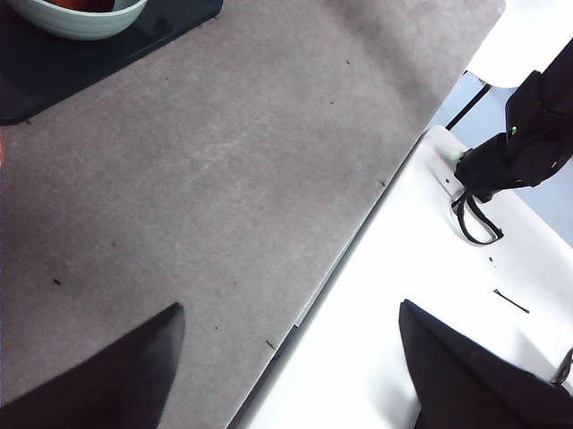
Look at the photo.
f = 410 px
**Based on the wrist camera, what up or down move of the end effector aligns it with the bowl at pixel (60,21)?
A: up 0.099 m
B: down 0.099 m**
A: up 0.099 m

**What side-to-side motion aligns the claw with the bowl?
A: right 0.167 m
B: left 0.167 m**
B: left 0.167 m

**Would moving the gripper 0.11 m in its pointing direction leave it still before the bowl?
A: Yes
B: No**
A: Yes

